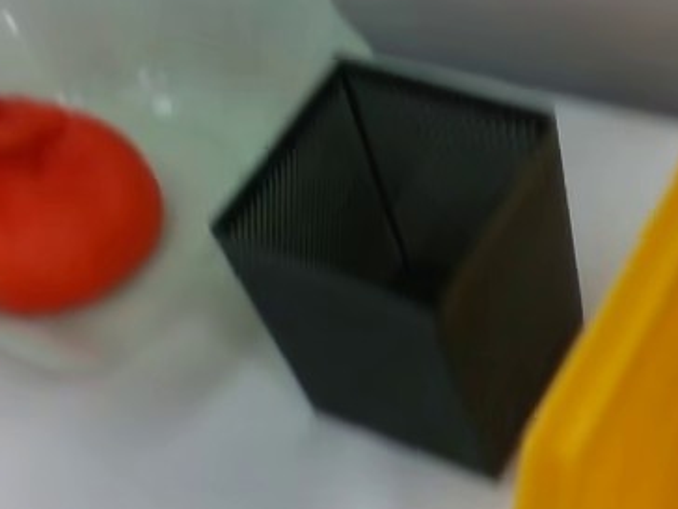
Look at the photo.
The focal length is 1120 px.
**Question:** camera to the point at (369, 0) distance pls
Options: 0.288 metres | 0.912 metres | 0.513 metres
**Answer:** 0.513 metres

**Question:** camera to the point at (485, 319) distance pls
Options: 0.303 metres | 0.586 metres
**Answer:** 0.303 metres

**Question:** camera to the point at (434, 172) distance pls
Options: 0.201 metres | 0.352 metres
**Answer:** 0.352 metres

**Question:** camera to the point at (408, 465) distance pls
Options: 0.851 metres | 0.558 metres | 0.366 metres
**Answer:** 0.366 metres

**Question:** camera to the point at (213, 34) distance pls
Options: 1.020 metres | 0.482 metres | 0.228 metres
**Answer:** 0.482 metres

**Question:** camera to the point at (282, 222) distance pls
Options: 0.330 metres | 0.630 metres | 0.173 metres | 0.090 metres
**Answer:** 0.330 metres

